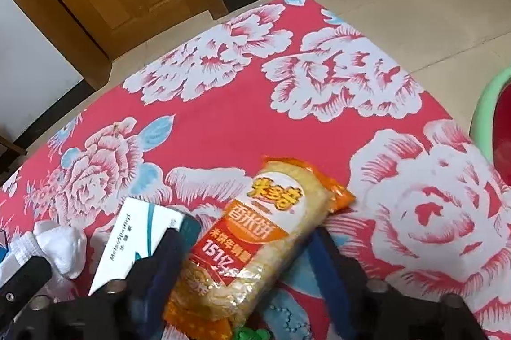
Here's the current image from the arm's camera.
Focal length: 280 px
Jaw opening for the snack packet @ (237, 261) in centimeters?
3.5 centimetres

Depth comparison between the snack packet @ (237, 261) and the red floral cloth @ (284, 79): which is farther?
The red floral cloth

